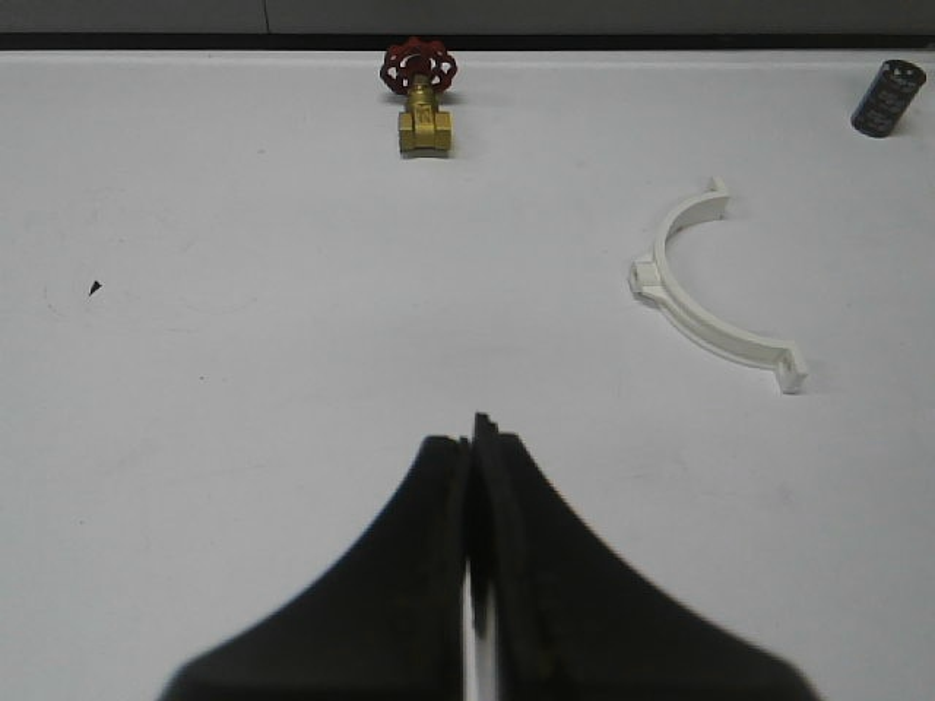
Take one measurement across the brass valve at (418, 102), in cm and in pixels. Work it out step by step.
Actual size: about 7.2 cm
Endpoints: (418, 40), (418, 148)
Apparent size = 148 - 40 = 108 px
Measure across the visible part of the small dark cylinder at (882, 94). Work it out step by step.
Actual size: about 2.9 cm
Endpoints: (869, 86), (904, 109)
Apparent size = sqrt((904 - 869)^2 + (109 - 86)^2) = 42 px
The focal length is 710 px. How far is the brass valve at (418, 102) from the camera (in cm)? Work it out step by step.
Distance = focal length * actual size / apparent size = 710 * 7.2 / 108 = 47.3 cm
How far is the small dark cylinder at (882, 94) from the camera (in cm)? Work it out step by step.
Distance = focal length * actual size / apparent size = 710 * 2.9 / 42 = 49.0 cm
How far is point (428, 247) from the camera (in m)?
0.43
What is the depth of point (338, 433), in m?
0.35
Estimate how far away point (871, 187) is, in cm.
48.1
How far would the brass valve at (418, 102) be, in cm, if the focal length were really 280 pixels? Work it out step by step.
Distance = focal length * actual size / apparent size = 280 * 7.2 / 108 = 18.7 cm
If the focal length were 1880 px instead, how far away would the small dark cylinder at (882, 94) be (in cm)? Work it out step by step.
Distance = focal length * actual size / apparent size = 1880 * 2.9 / 42 = 129.8 cm
